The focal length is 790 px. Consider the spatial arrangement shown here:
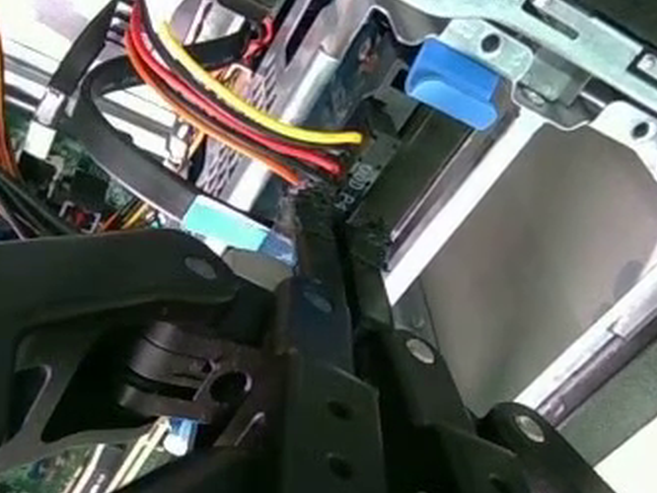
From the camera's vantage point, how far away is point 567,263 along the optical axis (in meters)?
0.222

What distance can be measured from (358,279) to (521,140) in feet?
0.149

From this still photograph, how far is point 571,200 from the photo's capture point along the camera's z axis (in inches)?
9.04

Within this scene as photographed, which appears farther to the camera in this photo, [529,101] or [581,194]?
[581,194]

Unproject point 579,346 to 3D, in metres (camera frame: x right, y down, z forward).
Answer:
(0.055, 0.022, 0.176)

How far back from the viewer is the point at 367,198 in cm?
16.3

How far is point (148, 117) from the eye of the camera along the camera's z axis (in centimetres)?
31.1

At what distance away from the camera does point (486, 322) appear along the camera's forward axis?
0.247 m

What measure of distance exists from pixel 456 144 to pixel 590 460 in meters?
0.085

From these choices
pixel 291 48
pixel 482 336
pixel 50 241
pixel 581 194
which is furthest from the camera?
pixel 482 336

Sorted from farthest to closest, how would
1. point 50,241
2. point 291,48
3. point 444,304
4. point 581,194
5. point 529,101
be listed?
point 444,304
point 581,194
point 291,48
point 529,101
point 50,241

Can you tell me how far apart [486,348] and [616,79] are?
0.397 ft

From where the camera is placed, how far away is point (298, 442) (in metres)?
0.083

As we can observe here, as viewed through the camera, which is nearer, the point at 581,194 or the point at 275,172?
the point at 275,172

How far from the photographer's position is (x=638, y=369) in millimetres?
172

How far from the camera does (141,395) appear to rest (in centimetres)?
10.8

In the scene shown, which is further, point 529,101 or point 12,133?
point 12,133

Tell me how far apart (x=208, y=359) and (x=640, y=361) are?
103 millimetres

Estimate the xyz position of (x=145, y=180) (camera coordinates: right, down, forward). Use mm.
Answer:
(-37, -13, 155)

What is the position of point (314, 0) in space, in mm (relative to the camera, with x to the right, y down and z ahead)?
(-3, -56, 184)

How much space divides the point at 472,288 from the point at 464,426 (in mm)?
155

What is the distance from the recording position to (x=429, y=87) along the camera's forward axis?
0.141m

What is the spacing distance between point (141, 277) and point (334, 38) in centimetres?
7.3
